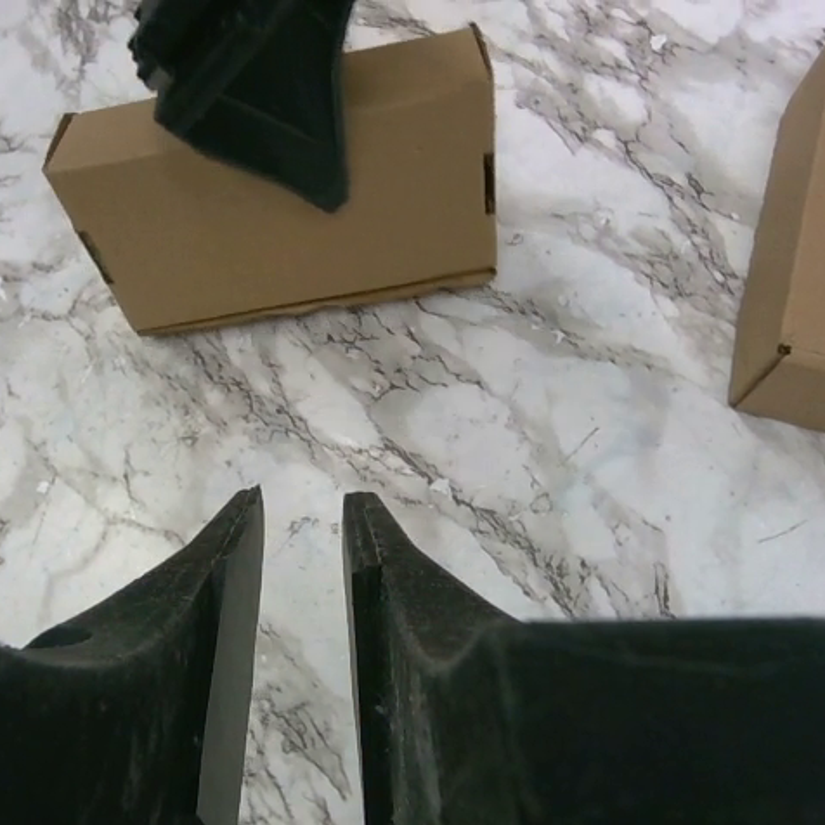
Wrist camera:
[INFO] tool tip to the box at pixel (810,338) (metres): 0.211
